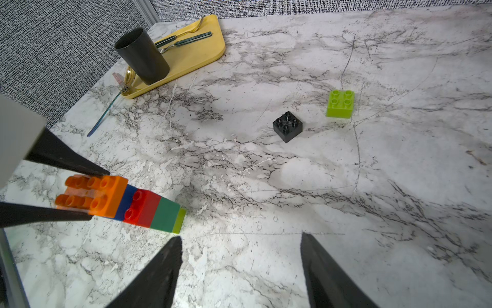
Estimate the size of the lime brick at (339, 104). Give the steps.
Real size ≈ 3.7 cm
Edge pixels: (339, 117), (341, 91)
Apparent size = √((341 − 339)² + (117 − 91)²) = 26 px
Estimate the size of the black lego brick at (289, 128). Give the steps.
Real size ≈ 3.6 cm
Edge pixels: (280, 116), (295, 136)
Apparent size = √((295 − 280)² + (136 − 116)²) = 25 px
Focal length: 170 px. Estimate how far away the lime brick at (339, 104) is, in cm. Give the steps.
Distance = focal length × real size / apparent size = 170 × 3.7 / 26 = 24.2 cm
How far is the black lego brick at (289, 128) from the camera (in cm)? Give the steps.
Distance = focal length × real size / apparent size = 170 × 3.6 / 25 = 24.5 cm
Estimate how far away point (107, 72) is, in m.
0.61
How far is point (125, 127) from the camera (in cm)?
41.3
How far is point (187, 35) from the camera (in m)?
0.54
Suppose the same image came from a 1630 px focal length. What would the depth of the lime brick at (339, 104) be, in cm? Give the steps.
Distance = focal length × real size / apparent size = 1630 × 3.7 / 26 = 232.0 cm
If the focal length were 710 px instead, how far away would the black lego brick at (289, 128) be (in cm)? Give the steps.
Distance = focal length × real size / apparent size = 710 × 3.6 / 25 = 102.2 cm
